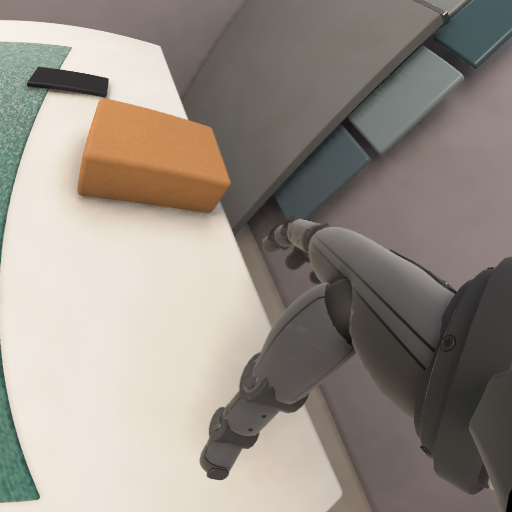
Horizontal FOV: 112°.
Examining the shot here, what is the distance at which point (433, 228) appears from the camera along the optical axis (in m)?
0.823

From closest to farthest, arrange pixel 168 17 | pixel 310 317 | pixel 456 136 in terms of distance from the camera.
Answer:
pixel 310 317 → pixel 456 136 → pixel 168 17

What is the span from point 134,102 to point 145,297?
343 mm

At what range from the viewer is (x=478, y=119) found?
2.056 ft

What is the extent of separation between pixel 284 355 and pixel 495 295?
0.227ft

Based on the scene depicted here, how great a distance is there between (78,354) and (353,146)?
100.7 centimetres

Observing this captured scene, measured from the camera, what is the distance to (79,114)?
0.870 ft

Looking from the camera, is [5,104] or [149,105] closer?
[5,104]

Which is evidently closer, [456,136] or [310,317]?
[310,317]

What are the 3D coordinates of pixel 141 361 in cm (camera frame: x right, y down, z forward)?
(-8.8, 8.1, 17.7)

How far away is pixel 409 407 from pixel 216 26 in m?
2.039

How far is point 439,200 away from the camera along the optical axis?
797mm

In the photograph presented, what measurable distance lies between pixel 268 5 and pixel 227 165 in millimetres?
1041

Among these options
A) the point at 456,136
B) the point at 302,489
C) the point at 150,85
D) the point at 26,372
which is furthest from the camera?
the point at 456,136

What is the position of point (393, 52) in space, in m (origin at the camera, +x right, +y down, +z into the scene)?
(0.467, -0.691, 0.607)

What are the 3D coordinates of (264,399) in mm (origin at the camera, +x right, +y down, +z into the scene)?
(3, 56, 92)

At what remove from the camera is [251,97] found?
44.89 inches

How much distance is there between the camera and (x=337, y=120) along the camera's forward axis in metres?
0.842

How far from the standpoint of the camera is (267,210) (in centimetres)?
148.0

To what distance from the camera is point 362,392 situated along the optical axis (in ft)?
3.409

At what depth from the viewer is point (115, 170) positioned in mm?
205

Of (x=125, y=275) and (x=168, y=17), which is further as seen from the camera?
(x=168, y=17)

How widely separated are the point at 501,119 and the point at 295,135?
844 millimetres
